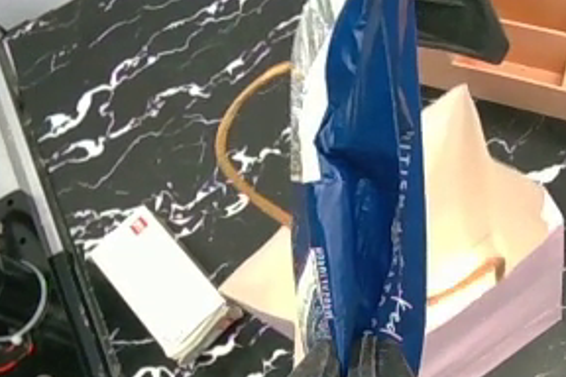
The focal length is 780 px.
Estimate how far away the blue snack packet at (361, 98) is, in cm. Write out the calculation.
Real size ~ 2.1 cm
Edges: (292, 100), (419, 97)
Apparent size = sqrt((419 - 292)**2 + (100 - 97)**2) = 127 px
Distance = focal length * real size / apparent size = 780 * 2.1 / 127 = 12.9 cm
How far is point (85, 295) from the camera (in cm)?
60.4
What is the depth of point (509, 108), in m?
0.582
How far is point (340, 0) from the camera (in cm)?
12.3
